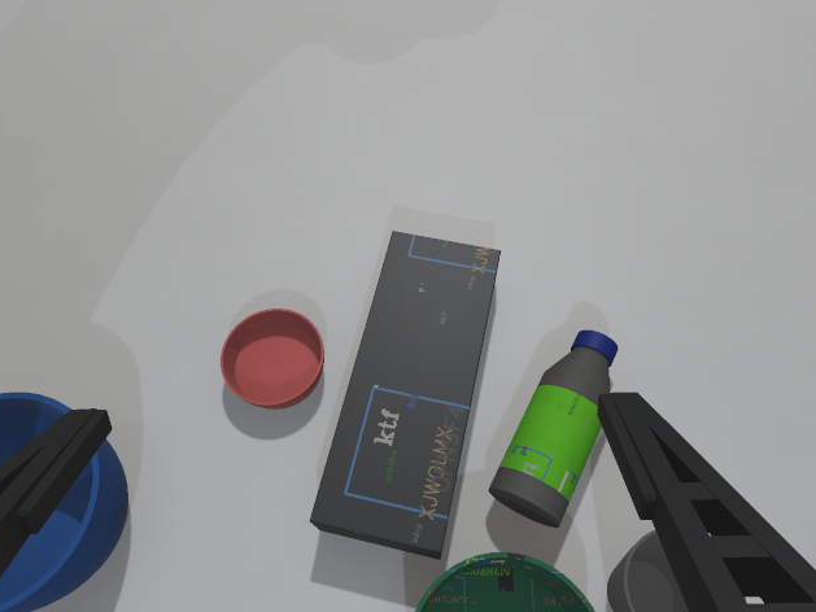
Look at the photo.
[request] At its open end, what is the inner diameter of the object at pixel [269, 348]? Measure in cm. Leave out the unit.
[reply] 7.1
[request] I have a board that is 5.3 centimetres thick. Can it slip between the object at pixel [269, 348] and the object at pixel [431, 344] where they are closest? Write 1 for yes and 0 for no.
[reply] 0
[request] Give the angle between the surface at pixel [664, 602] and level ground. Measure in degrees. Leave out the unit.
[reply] 0
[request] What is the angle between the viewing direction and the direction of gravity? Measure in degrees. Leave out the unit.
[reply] 26
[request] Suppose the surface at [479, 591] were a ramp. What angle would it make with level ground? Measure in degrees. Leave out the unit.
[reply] 0
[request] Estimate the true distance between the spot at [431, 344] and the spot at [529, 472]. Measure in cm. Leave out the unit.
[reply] 10.7
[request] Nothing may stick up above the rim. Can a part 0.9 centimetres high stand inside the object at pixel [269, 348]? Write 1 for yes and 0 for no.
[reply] 1
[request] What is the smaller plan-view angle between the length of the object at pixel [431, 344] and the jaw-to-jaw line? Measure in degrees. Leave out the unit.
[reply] 76
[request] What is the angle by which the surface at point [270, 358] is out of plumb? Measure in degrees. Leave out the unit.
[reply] 90
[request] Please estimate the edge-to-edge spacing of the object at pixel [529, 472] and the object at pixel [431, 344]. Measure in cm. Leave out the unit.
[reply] 2.2
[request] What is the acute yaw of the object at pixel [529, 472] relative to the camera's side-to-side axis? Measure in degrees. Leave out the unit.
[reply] 62
